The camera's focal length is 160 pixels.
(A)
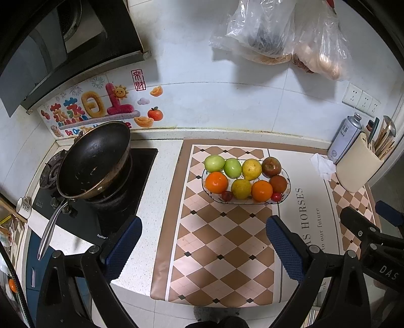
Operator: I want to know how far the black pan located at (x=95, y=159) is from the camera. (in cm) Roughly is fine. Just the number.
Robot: 48
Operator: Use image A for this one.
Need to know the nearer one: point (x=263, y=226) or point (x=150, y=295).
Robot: point (x=150, y=295)
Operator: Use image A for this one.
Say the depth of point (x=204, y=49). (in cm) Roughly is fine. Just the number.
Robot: 33
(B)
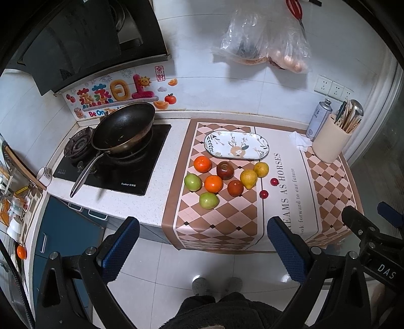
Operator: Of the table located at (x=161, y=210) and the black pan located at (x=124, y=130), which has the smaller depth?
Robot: table
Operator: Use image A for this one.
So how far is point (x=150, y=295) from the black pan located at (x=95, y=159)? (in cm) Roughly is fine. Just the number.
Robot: 49
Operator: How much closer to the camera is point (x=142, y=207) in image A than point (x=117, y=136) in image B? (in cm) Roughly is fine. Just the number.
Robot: 21
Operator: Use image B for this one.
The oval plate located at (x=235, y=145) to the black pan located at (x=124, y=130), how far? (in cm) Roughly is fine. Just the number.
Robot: 53
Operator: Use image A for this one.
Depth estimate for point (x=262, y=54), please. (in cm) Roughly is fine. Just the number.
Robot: 29
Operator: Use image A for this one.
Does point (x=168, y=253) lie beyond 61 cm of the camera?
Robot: no
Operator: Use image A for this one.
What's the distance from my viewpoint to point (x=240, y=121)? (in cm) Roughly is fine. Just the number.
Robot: 53
